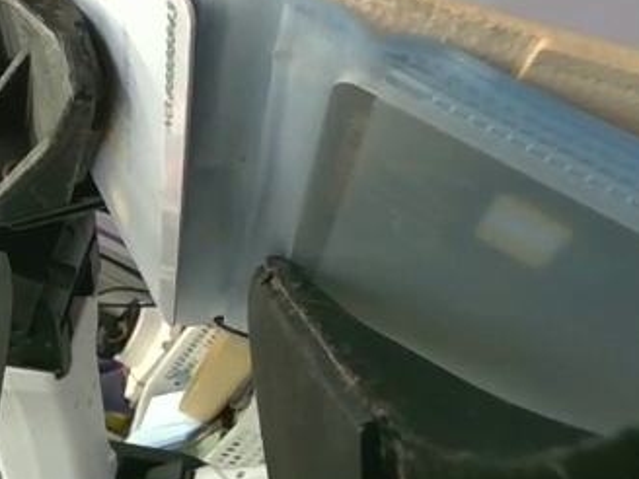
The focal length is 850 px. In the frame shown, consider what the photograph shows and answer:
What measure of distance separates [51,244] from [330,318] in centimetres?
23.7

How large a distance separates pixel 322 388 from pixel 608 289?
48 mm

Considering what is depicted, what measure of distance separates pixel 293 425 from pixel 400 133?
0.039 meters

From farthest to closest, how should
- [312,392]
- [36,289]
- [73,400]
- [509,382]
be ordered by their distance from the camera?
[73,400] → [36,289] → [509,382] → [312,392]

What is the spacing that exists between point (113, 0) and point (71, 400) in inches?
11.42

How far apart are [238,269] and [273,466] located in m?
0.042

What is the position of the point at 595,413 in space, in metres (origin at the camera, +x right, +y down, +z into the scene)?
(0.041, 0.026, 0.142)

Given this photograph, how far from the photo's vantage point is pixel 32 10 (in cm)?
15.3

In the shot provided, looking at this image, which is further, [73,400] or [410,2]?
[73,400]

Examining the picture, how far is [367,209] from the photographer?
4.99 inches

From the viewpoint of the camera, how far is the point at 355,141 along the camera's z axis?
0.117 m

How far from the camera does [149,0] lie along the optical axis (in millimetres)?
122

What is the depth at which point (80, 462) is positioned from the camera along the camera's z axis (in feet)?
1.407

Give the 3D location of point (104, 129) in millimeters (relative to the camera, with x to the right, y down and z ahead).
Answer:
(-43, -22, 165)

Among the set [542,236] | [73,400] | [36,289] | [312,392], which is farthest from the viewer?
[73,400]

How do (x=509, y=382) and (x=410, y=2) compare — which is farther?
(x=509, y=382)

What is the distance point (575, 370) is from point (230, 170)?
2.34 inches

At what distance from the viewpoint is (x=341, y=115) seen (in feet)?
0.377

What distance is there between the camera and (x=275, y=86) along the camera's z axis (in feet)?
0.388

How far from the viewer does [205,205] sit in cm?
14.3

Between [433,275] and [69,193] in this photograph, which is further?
[69,193]

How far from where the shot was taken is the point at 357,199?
12.6 cm

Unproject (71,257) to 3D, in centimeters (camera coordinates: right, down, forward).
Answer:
(-10.3, 0.8, 34.0)
